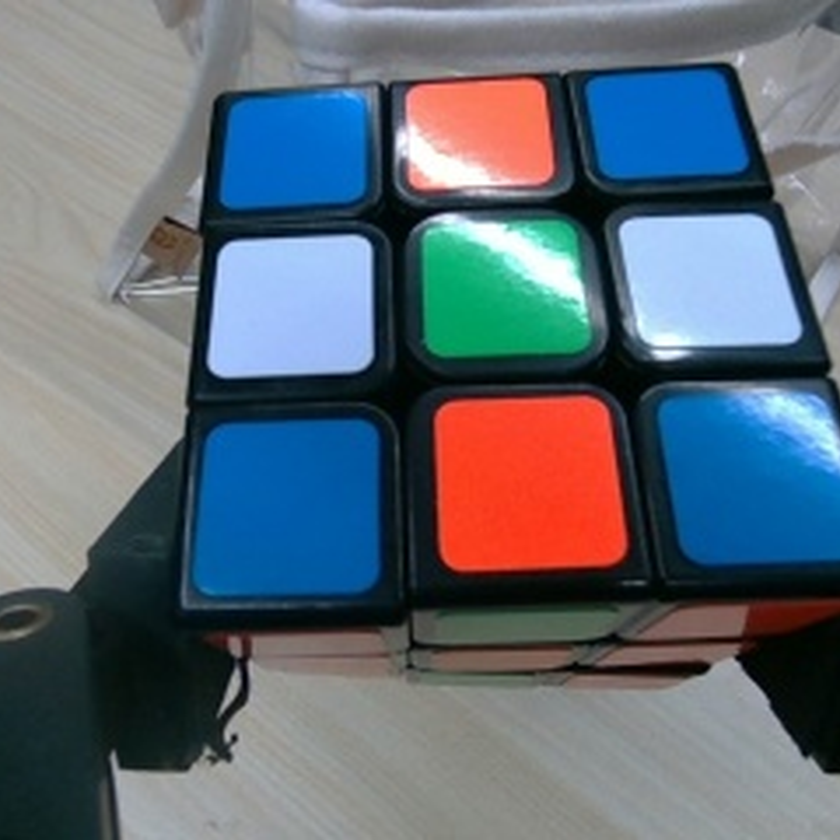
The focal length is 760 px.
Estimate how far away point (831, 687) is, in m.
0.071
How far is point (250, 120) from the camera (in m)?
0.085
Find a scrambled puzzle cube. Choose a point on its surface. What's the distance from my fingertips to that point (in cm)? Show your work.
Where the fingertips would meet: at (471, 463), depth ~ 11.2 cm
Scrambled puzzle cube: at (512, 351), depth ~ 7.2 cm
Ahead = object depth - fingertip depth = 7.2 - 11.2 = -4.0 cm
Right of the fingertips ~ 0.1 cm
Down from the fingertips ~ -1.3 cm
Total distance = sqrt(ahead**2 + right**2 + down**2) = sqrt((-4.0)**2 + 0.1**2 + (-1.3)**2) = 4.2 cm
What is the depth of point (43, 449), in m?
0.274
